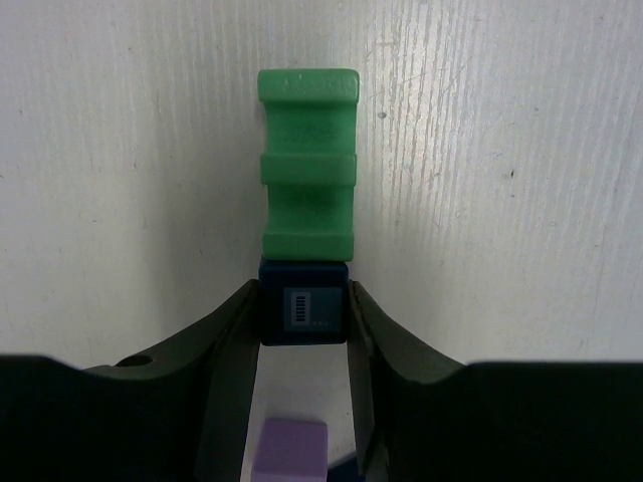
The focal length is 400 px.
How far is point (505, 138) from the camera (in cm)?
14.5
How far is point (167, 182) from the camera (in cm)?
15.3
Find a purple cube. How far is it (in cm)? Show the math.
Location: (293, 447)
Edge pixels: (257, 450), (327, 450)
Size in pixels = 327 - 257 = 70 px
Physical size ≈ 2.9 cm
Distance from the camera = focal length * physical size / size in pixels = 400 * 2.9 / 70 = 16.6 cm
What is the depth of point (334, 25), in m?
0.137
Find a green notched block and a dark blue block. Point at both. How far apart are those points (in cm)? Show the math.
Green notched block: pixel (308, 161), depth ≈ 12.3 cm
Dark blue block: pixel (304, 293), depth ≈ 13.1 cm
Offset across the image ≈ 4.2 cm
Depth offset = 13.1 - 12.3 = 0.8 cm
Straight-line distance = sqrt(offset across the image^2 + depth offset^2) = sqrt(4.2^2 + 0.8^2) = 4.3 cm
